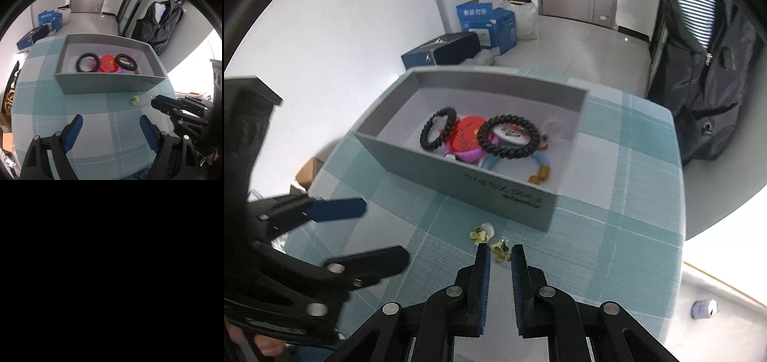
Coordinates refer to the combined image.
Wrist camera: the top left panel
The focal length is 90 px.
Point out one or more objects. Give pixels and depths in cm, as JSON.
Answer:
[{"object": "checked table", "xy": [41, 105], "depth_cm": 11.5}, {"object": "desk", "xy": [90, 105], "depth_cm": 14.3}]

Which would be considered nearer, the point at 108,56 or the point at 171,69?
the point at 108,56

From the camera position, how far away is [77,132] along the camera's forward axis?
88 millimetres

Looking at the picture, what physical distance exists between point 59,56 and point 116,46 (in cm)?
12.2

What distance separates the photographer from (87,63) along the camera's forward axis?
16.9 cm

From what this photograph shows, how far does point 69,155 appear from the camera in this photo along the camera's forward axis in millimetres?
100

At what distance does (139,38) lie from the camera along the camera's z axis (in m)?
0.388

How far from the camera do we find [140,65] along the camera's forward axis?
0.201 m

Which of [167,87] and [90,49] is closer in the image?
[90,49]

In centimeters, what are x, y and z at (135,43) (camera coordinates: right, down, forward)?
(5.4, -11.4, 16.1)

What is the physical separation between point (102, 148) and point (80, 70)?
5.77 inches

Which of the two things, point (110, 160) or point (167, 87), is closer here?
point (110, 160)

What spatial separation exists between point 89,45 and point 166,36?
422 millimetres

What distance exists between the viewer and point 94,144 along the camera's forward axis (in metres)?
0.119

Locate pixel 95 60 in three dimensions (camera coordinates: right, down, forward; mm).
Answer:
(-31, -67, 157)

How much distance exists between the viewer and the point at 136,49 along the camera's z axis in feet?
0.583

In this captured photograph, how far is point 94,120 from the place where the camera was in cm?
13.5
